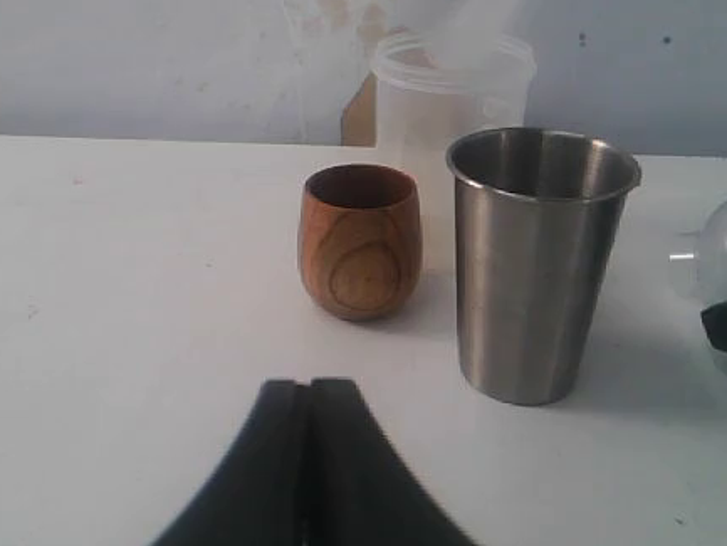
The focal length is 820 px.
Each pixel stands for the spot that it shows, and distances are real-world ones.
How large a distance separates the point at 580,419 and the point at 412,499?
366 mm

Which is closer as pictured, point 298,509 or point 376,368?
point 298,509

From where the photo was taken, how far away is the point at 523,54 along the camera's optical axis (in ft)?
2.404

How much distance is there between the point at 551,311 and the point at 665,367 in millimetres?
109

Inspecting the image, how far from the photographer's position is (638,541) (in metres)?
0.367

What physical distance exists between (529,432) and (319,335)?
5.18 inches

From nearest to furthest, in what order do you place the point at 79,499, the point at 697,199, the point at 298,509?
the point at 298,509 < the point at 79,499 < the point at 697,199

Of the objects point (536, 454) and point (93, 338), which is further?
point (93, 338)

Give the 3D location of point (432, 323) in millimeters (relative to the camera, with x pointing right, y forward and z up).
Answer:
(41, 505, -30)

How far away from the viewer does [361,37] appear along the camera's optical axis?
0.730 m

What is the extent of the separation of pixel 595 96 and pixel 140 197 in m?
0.411

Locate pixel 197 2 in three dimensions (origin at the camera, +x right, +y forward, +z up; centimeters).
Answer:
(-14.9, 71.9, 24.3)

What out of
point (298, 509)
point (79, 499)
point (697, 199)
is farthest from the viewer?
point (697, 199)

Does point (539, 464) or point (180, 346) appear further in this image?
point (180, 346)

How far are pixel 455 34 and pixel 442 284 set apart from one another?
11.14 inches

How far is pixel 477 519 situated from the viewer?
0.372 metres

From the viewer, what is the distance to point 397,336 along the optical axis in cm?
49.1

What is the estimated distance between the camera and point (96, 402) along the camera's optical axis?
428 mm

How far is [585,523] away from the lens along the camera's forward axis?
1.228 ft

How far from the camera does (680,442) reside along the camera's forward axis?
42.2cm

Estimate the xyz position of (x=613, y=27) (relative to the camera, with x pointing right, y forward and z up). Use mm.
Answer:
(214, 719, 211)

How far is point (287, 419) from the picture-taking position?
102 millimetres

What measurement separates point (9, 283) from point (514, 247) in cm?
33.4
